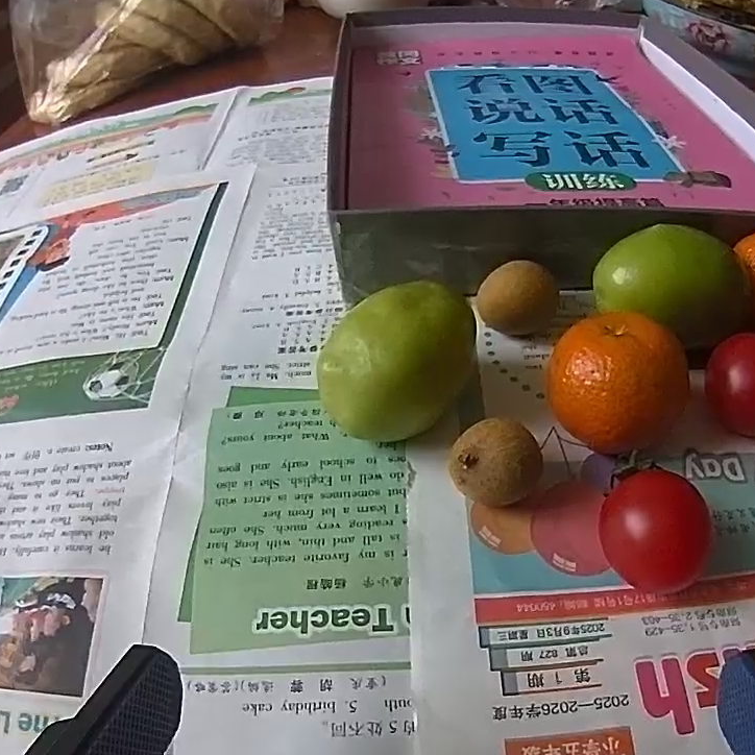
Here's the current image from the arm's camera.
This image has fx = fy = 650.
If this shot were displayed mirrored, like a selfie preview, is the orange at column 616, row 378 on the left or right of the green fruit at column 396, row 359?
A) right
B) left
B

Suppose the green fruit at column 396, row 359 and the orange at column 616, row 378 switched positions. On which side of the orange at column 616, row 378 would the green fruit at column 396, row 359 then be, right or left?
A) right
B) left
A

